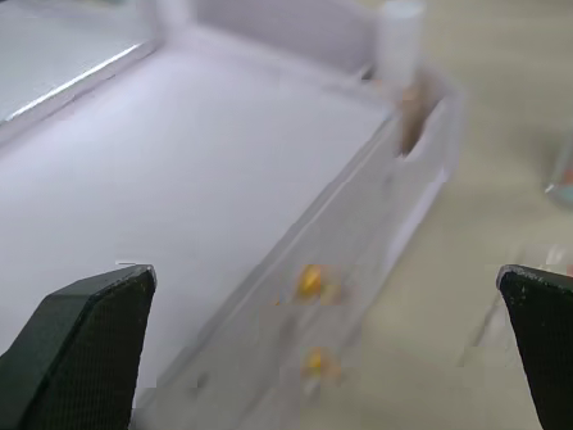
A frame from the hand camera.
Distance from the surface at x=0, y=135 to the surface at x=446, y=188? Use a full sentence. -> The segment joining the surface at x=446, y=188 and the surface at x=0, y=135 has a length of 27.3 cm.
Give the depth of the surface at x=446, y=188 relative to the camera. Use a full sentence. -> Looking through the camera, the surface at x=446, y=188 is about 35.6 cm away.
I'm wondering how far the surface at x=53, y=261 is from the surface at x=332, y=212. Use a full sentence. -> Taking depth into account, the surface at x=332, y=212 and the surface at x=53, y=261 are 9.6 cm apart.
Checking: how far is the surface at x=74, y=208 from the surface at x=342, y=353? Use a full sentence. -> The segment joining the surface at x=74, y=208 and the surface at x=342, y=353 has a length of 15.1 cm.
